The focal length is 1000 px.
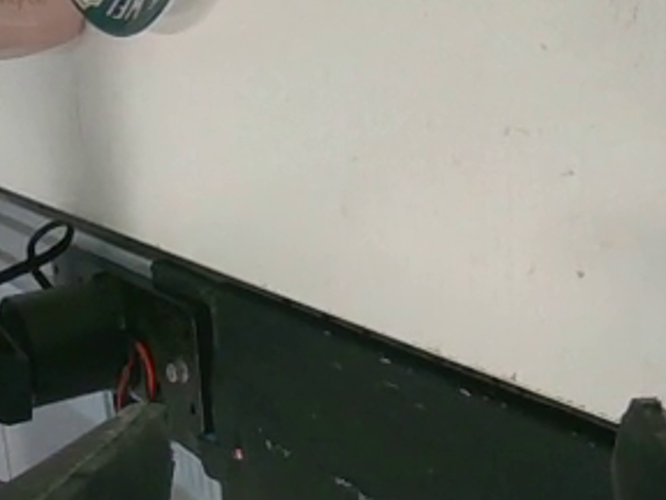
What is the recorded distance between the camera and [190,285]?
502mm

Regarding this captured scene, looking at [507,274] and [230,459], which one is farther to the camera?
[230,459]

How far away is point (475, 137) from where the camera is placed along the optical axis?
12.21 inches

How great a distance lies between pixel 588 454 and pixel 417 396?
0.271 ft

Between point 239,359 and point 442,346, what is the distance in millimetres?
156

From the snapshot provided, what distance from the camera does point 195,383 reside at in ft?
1.65

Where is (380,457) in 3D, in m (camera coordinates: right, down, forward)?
(0.019, 0.081, 0.386)

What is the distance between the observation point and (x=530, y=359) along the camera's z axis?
30.5cm

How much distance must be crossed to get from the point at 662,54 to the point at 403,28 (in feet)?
0.34

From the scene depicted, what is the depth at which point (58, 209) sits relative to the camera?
0.65m

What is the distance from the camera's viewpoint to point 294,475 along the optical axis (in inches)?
17.48

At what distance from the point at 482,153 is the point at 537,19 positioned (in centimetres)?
4.6

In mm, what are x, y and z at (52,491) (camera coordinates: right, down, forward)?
(-29, 25, 106)

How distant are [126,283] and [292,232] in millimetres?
176

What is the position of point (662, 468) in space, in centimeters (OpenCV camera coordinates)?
(4.1, 2.7, 12.0)

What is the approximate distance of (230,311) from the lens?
0.47 metres

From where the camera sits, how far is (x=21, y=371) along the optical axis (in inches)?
20.60

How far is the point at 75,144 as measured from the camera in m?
0.60

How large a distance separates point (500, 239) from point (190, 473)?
0.29 m
